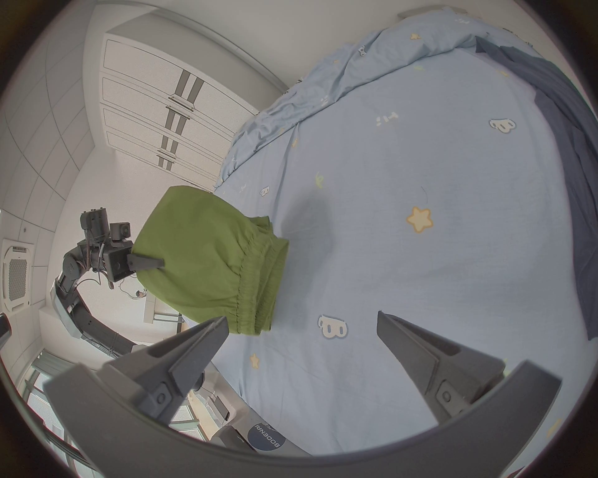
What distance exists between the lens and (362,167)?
0.28 metres

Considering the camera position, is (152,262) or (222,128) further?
(222,128)

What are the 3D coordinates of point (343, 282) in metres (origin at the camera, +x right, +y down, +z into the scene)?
(0.070, 0.066, 0.241)

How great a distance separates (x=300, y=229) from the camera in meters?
0.34

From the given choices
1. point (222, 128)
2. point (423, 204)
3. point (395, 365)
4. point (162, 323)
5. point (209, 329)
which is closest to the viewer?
point (209, 329)

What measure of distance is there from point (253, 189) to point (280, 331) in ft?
1.63

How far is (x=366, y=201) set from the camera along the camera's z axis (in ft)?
0.83

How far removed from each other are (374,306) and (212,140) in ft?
5.72

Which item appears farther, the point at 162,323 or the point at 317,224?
the point at 162,323

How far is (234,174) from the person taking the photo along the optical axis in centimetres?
88.7

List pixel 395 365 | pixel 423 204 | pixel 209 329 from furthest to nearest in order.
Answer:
pixel 423 204, pixel 395 365, pixel 209 329

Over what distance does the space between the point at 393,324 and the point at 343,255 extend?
0.614 ft

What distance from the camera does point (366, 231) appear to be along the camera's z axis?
9.45 inches

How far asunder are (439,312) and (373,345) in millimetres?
94

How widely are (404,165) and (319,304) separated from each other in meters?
0.27

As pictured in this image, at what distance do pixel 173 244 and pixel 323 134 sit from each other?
1.450 ft

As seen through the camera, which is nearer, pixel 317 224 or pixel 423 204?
pixel 423 204

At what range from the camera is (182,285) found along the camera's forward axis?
0.22 meters

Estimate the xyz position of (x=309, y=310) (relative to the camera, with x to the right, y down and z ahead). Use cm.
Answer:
(1.9, 12.3, 26.6)

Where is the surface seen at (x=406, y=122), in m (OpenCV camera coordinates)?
(0.208, -0.225, 0.231)

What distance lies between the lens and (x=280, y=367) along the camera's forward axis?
0.26m

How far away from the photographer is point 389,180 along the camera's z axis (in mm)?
234

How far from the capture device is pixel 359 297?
0.708 feet
